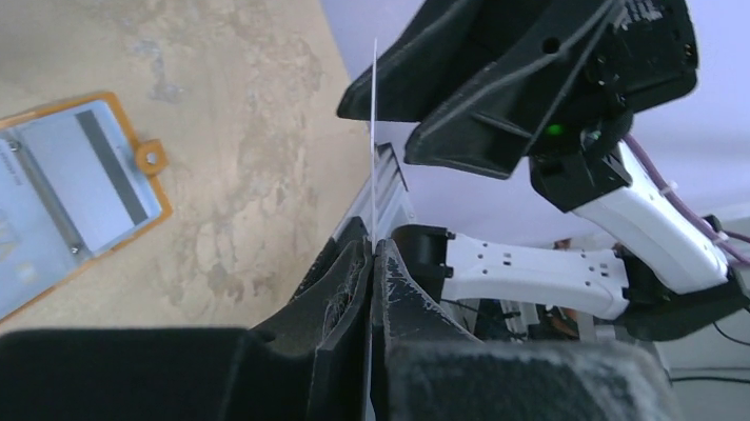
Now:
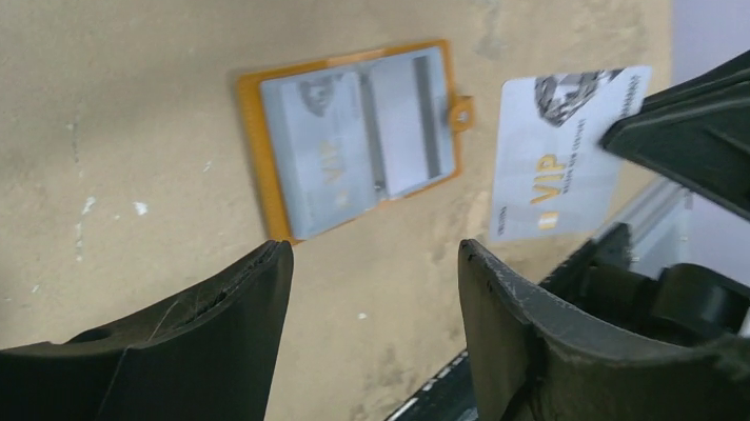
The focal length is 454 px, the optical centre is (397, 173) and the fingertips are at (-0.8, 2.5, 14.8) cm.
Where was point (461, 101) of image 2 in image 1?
[145, 144]
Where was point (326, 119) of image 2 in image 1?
out of view
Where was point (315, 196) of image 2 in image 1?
out of view
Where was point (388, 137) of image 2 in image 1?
[68, 196]
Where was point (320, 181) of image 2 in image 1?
out of view
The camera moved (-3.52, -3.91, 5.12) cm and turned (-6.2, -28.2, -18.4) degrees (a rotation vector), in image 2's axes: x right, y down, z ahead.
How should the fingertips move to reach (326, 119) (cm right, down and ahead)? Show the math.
Same point in image 1: out of view, so can't triangulate
Estimated depth ≈ 26.4 cm
Right of the camera = (x - centre x) × depth / focal length = (326 - 397) × 26.4 / 454 = -4.1 cm
Down from the camera = (y - centre y) × depth / focal length = (119 - 173) × 26.4 / 454 = -3.1 cm
From the fingertips = (right, down, depth) - fingertips = (-4.1, -3.1, 26.4) - (-0.8, 2.5, 14.8) = (-3.3, -5.6, 11.6) cm
If I closed now, would that point be between the fingertips? no
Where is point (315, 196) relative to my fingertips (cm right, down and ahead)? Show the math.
Same point in image 1: out of view, so can't triangulate
Estimated depth ≈ 26.7 cm
Right of the camera = (x - centre x) × depth / focal length = (315 - 397) × 26.7 / 454 = -4.8 cm
Down from the camera = (y - centre y) × depth / focal length = (196 - 173) × 26.7 / 454 = 1.4 cm
From the fingertips = (right, down, depth) - fingertips = (-4.8, 1.4, 26.7) - (-0.8, 2.5, 14.8) = (-4.0, -1.1, 11.9) cm
If I closed now, would that point be between the fingertips? no
